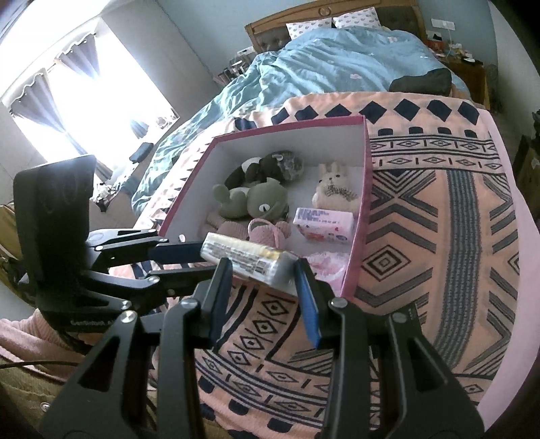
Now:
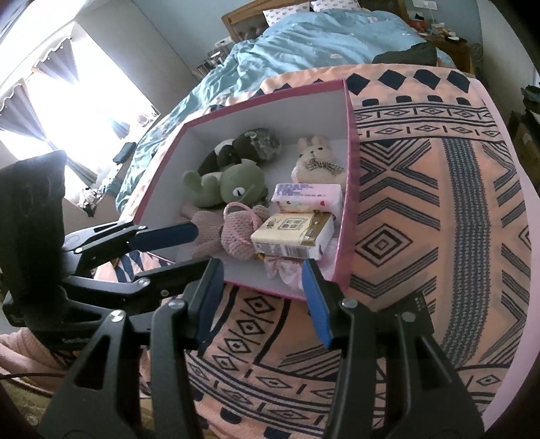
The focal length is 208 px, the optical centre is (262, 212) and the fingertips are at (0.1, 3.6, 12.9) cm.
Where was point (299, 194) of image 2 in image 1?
[317, 220]
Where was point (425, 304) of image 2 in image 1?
[417, 315]
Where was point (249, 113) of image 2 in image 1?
[276, 136]
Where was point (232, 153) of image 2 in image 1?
[259, 170]
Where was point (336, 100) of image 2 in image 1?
[356, 133]
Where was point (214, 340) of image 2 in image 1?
[231, 337]
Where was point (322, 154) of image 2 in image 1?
[339, 181]
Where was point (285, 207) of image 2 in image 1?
[304, 229]
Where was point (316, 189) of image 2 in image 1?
[331, 216]
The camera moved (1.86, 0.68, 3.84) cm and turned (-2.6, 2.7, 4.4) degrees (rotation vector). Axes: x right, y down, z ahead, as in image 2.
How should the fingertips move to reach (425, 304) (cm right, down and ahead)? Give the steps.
Match in image 1: (417, 315)
Lens distortion: too large to triangulate
Depth ≈ 13.6 cm
Right of the camera ≈ 15.5 cm
Down from the camera ≈ 8.7 cm
Offset = (right, down, depth) - fingertips = (15.5, 8.7, 13.6) - (0.1, 3.6, 12.9) = (15.4, 5.1, 0.7) cm
Between the fingers? no
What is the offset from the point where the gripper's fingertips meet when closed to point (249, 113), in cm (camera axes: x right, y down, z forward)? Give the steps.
Match in image 1: (276, 136)
Lens distortion: too large to triangulate
Depth ≈ 29.1 cm
Right of the camera ≈ -2.0 cm
Down from the camera ≈ -14.9 cm
Offset = (right, down, depth) - fingertips = (-2.0, -14.9, 29.1) - (0.1, 3.6, 12.9) = (-2.1, -18.5, 16.2) cm
Between the fingers? no
